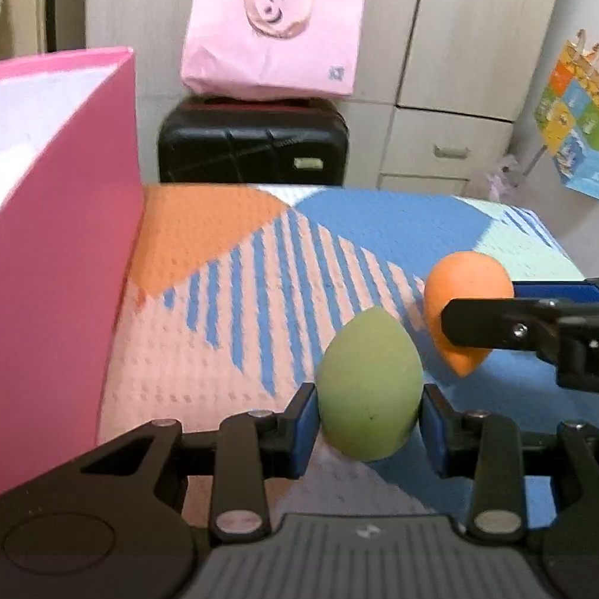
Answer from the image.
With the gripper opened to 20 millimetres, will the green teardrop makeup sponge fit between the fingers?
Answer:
no
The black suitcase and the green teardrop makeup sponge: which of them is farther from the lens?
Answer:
The farther one is the black suitcase.
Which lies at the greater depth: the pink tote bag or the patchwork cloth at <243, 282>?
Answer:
The farther one is the pink tote bag.
